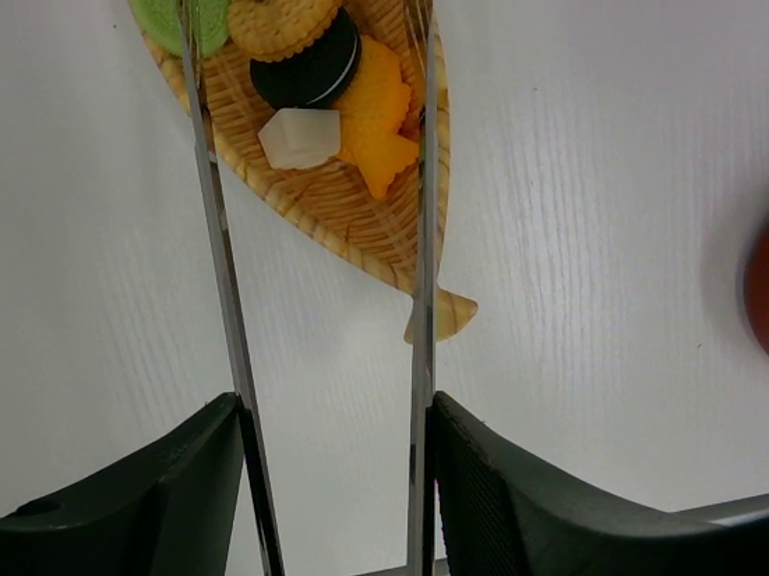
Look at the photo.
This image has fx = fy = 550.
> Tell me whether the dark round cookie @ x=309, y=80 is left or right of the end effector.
left
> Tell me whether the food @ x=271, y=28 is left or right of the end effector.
left
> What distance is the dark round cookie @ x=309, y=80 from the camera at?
around 0.211 m
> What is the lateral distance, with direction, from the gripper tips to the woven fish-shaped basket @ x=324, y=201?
left 0.004 m
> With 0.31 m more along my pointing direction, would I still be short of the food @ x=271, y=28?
no
